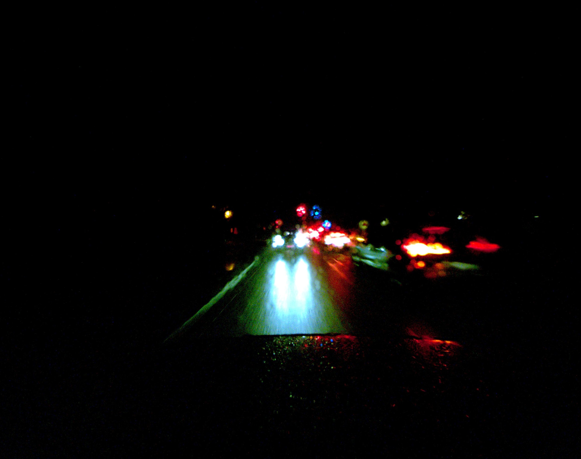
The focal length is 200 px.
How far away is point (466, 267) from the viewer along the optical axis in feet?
13.8

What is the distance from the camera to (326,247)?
13.6 m

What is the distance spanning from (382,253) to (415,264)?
1.38m

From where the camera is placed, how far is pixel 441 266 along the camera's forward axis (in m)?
4.17

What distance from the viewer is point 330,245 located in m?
13.6

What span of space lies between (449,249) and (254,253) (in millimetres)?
11846

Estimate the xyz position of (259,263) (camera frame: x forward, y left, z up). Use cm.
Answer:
(1061, 168, -162)

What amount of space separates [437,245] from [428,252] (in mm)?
234

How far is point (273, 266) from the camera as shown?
964 centimetres

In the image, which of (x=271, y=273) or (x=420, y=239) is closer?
(x=420, y=239)

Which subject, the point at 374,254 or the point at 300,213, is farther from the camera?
the point at 300,213

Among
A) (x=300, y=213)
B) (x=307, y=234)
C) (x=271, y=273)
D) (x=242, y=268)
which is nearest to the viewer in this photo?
(x=271, y=273)

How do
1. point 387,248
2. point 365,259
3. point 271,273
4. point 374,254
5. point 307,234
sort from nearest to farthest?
point 387,248, point 374,254, point 365,259, point 271,273, point 307,234

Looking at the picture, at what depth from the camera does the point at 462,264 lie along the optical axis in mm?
4153

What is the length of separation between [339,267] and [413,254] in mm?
4309

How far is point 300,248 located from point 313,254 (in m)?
1.69

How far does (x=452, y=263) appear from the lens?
4.19 m

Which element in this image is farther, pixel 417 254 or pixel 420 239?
pixel 420 239

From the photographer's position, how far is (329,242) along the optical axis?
13620 millimetres

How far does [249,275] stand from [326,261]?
4.26m

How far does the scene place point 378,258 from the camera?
622cm

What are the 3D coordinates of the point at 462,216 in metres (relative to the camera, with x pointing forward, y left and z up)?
(58.98, -49.33, 4.34)

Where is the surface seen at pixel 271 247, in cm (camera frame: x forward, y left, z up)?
(1779, 180, -140)
